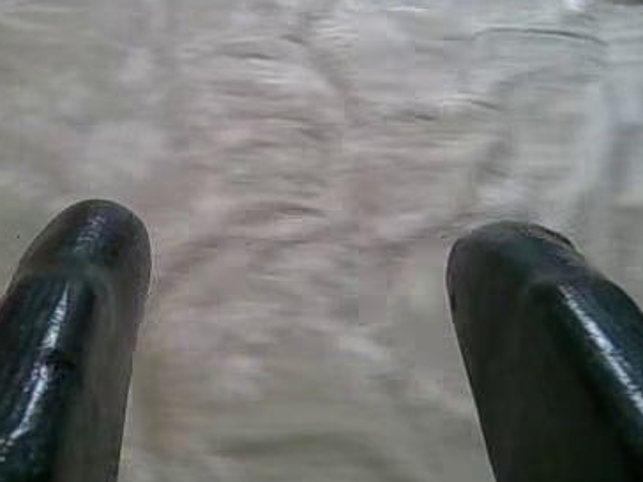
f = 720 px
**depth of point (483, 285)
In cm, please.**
9.5 centimetres.

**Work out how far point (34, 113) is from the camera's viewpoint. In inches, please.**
19.7 inches.

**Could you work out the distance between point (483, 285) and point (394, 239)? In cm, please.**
39.9 centimetres.

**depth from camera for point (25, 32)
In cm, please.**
55.7 centimetres.

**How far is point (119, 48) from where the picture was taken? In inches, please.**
22.4 inches.

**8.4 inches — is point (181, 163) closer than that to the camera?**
Nope.

